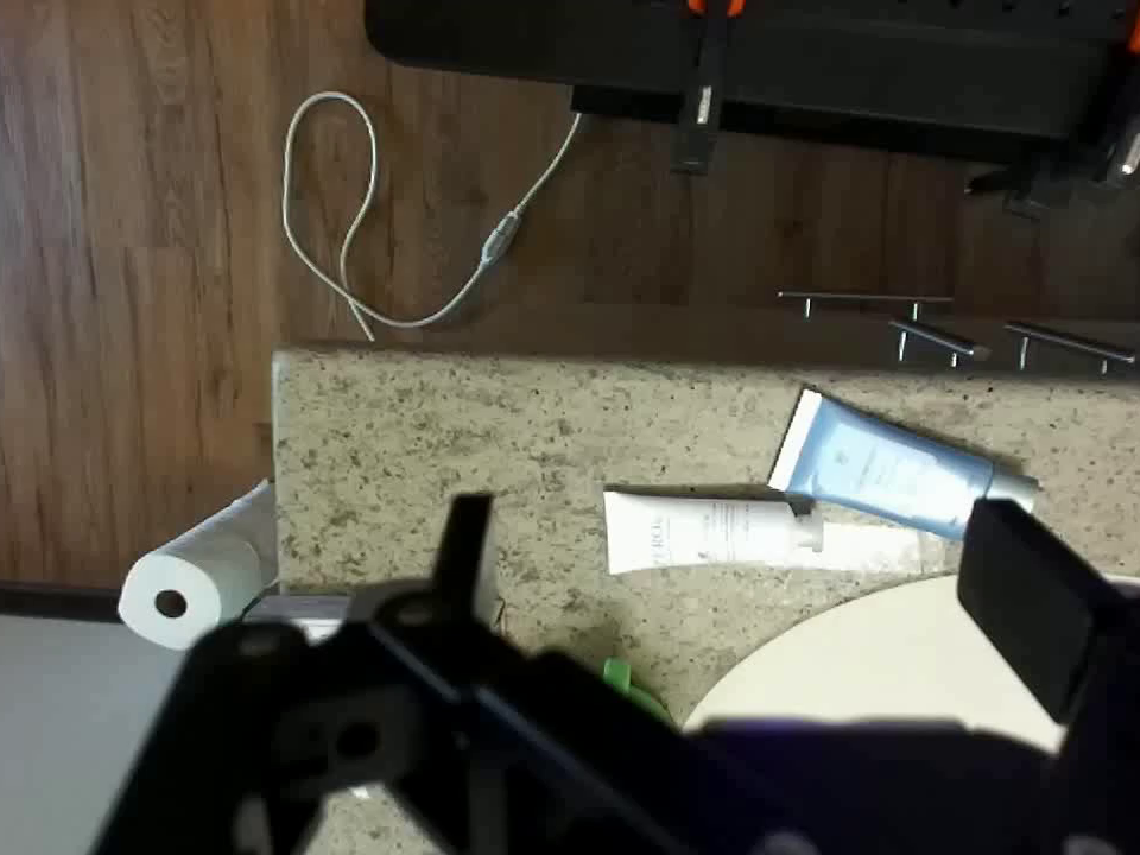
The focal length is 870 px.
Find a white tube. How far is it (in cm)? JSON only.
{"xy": [669, 532], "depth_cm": 45.0}
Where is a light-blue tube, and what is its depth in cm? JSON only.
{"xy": [854, 461], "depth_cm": 43.5}
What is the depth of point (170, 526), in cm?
140.0
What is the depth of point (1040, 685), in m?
0.134
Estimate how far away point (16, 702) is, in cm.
112.1
